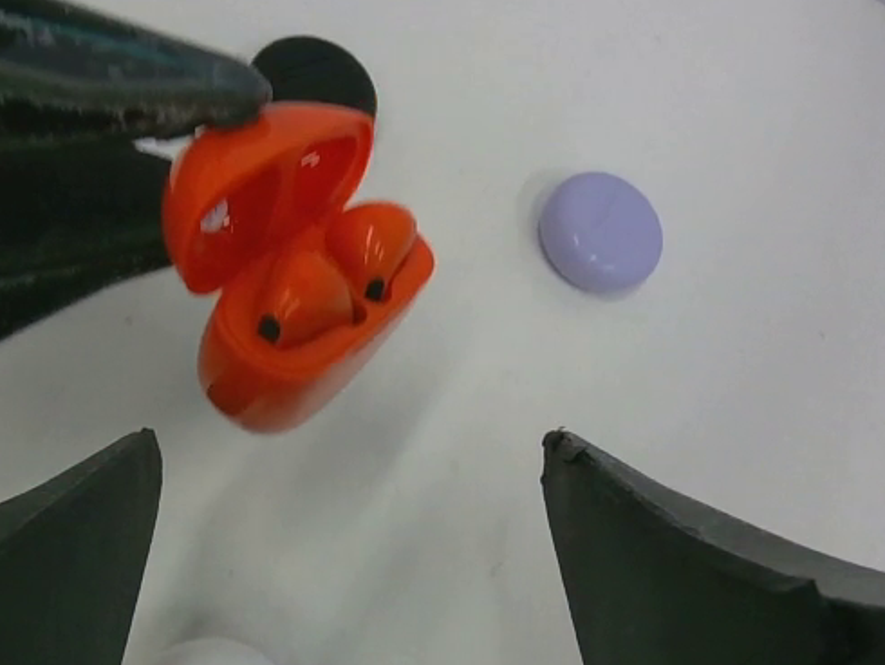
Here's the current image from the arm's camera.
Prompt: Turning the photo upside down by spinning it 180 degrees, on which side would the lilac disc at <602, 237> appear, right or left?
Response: Left

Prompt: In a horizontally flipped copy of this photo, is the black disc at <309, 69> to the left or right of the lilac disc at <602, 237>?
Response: Right

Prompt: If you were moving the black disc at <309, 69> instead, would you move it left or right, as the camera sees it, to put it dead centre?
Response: Right

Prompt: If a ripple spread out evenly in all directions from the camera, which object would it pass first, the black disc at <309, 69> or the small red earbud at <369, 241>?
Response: The small red earbud

